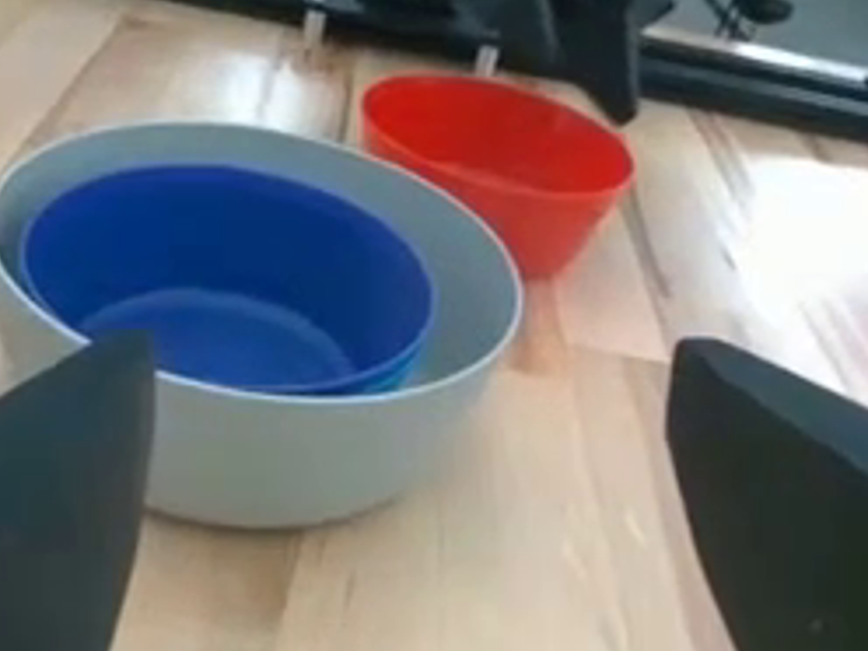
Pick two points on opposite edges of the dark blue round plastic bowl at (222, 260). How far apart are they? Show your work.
Real size: about 12.2 cm
Edges: (29, 227), (430, 327)
Size in the image = sqrt((430 - 29)^2 + (327 - 227)^2) = 413 px
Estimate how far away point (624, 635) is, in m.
0.30
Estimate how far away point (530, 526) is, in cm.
33.5
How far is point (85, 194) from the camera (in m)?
0.35
